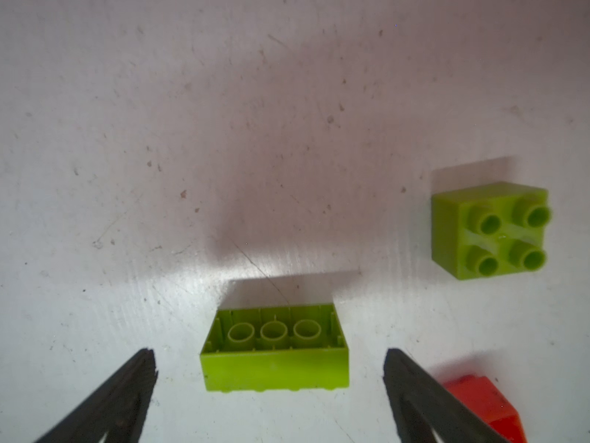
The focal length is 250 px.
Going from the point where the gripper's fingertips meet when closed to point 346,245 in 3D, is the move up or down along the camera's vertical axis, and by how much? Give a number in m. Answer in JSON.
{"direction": "up", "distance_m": 0.039}

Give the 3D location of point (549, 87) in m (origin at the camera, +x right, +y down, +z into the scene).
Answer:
(0.101, -0.050, 0.112)

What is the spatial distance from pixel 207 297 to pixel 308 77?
112 millimetres

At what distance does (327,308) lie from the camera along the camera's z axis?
13.4 centimetres

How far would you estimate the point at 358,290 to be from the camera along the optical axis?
0.441 ft

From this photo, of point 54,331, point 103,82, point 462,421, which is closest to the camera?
point 462,421

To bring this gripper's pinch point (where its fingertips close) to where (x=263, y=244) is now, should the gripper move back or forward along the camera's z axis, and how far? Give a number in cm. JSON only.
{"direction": "forward", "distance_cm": 3.1}

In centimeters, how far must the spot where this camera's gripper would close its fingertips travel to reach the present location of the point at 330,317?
4.6

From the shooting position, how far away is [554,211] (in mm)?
127

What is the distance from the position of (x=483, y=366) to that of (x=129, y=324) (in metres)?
0.199

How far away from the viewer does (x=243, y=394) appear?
0.150 meters

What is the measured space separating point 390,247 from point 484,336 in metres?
0.071

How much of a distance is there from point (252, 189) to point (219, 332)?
7.0 cm

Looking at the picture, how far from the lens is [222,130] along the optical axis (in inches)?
4.28

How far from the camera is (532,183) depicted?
0.123 meters

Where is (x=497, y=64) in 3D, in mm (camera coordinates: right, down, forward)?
(80, -59, 109)

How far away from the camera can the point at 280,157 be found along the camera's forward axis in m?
0.113

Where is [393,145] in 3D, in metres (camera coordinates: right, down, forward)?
(0.043, -0.031, 0.115)

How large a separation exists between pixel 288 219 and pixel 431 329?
9.6 centimetres

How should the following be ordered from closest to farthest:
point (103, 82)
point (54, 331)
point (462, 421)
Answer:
point (462, 421) < point (103, 82) < point (54, 331)

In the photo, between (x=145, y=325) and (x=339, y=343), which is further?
(x=145, y=325)

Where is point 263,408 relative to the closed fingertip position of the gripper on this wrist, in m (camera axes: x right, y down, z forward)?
(-0.008, 0.059, 0.060)

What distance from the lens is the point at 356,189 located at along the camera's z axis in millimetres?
119

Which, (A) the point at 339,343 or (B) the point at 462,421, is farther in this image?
(A) the point at 339,343

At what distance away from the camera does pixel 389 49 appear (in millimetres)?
105

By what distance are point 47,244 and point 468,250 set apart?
0.201 metres

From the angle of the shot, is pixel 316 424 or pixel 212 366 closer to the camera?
pixel 212 366
